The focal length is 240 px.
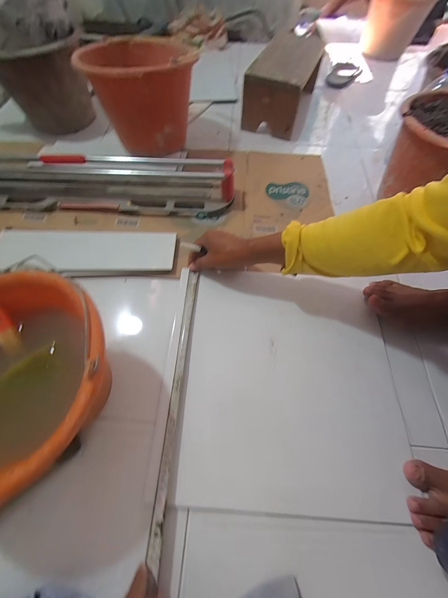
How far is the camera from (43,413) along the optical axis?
13.29 inches

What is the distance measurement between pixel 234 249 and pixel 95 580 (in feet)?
1.661

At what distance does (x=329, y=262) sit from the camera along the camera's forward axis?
36.6 centimetres

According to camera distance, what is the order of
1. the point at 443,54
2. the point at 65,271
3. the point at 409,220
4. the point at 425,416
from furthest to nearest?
the point at 443,54 → the point at 65,271 → the point at 425,416 → the point at 409,220

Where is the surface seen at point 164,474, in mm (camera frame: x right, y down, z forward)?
(-86, 254, 349)

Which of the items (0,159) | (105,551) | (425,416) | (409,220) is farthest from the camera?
(0,159)

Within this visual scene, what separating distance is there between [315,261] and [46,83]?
0.882m

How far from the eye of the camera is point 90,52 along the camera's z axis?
0.643 m

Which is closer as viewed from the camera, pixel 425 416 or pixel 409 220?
pixel 409 220

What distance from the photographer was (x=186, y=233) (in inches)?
22.83

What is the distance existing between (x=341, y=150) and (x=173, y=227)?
62.9 centimetres

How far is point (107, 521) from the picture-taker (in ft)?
1.128

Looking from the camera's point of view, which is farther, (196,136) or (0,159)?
(196,136)

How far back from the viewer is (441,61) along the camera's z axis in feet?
2.288

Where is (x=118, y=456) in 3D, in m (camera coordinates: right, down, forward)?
(-0.165, 0.247, 0.377)

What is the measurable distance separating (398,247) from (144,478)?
0.485 meters

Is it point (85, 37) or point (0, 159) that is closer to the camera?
point (0, 159)

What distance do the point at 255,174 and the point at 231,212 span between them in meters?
0.176

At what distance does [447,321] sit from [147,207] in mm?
673

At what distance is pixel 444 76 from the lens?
547 mm

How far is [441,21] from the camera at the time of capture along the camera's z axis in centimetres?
141.2

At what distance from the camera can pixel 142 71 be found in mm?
502

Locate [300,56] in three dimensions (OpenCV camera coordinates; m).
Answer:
(0.226, -0.713, 0.707)
